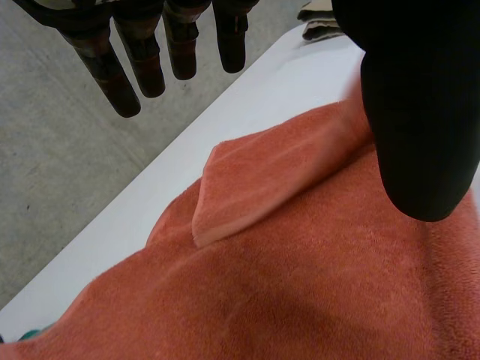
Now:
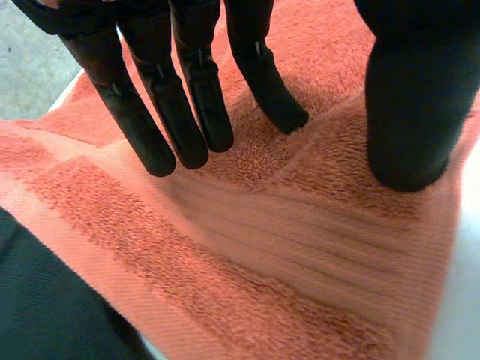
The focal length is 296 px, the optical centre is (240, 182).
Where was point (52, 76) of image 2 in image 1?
[62, 228]
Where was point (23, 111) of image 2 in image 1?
[24, 263]
